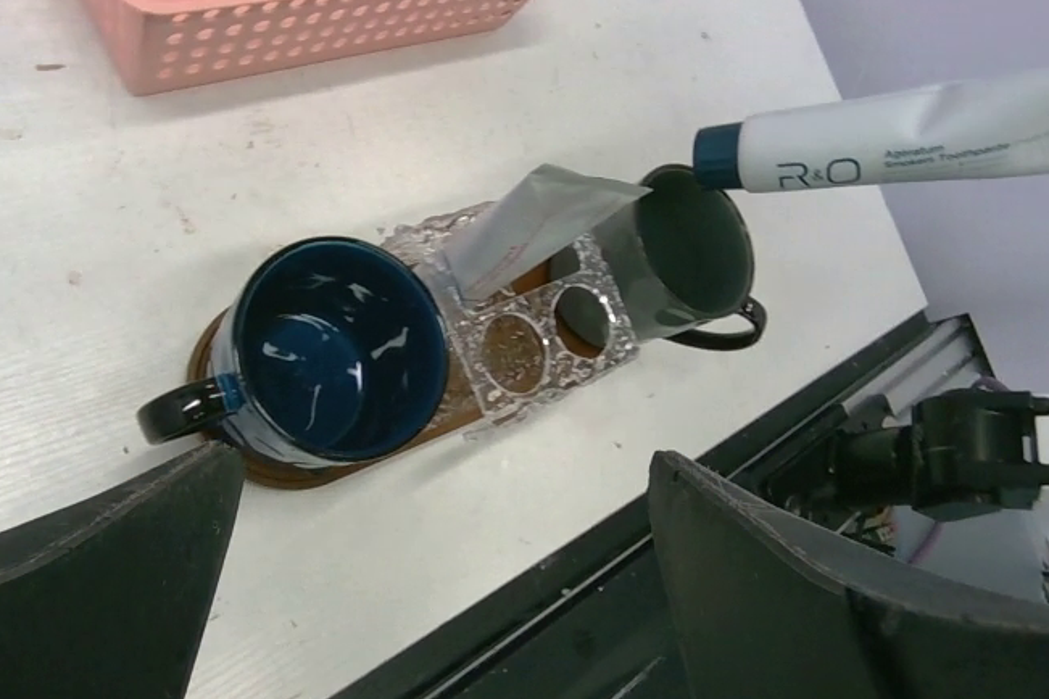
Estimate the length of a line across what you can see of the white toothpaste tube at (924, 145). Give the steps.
Real span ≈ 3.2 cm
Edge pixels: (920, 88), (928, 180)
Span in the image = √((928 − 920)² + (180 − 88)²) = 92 px
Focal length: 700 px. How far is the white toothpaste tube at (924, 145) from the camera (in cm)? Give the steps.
Depth = focal length × real span ÷ span in the image = 700 × 3.2 ÷ 92 = 24.3 cm
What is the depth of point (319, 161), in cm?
40.8
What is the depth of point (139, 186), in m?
0.354
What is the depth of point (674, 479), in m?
0.130
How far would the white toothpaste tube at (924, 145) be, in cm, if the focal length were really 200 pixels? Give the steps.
Depth = focal length × real span ÷ span in the image = 200 × 3.2 ÷ 92 = 7.0 cm
